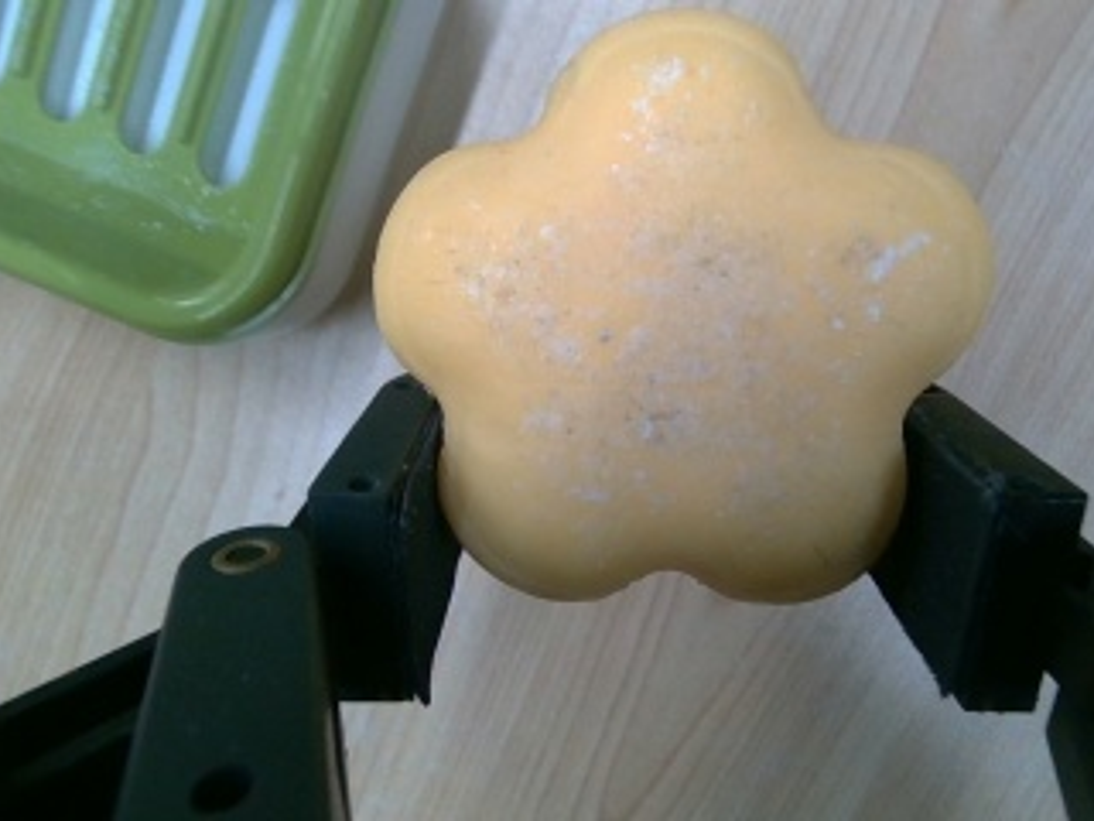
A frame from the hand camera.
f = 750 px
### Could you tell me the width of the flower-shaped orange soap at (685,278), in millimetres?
I'd estimate 55 mm.

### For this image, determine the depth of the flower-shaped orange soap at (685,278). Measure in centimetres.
Roughly 6.4 cm.

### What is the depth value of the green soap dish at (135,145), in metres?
0.142 m or so.

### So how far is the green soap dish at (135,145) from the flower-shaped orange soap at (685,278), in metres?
Approximately 0.129 m.

